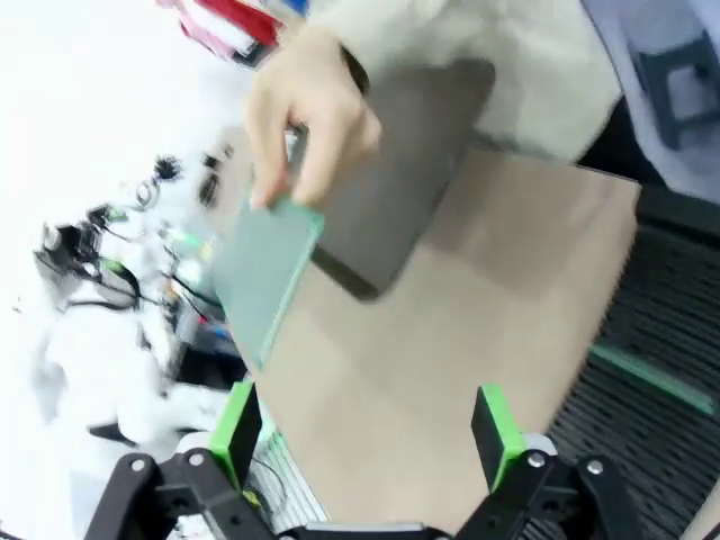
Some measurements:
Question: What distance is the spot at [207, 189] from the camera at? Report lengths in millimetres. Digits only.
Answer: 2239

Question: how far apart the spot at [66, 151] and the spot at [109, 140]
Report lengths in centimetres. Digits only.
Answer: 36.5

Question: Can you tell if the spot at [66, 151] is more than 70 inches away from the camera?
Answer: Yes.

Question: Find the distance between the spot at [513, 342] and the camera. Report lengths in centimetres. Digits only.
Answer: 43.0

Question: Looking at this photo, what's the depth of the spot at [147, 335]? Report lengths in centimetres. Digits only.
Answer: 238.0

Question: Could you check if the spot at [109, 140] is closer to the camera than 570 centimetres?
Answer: Yes.

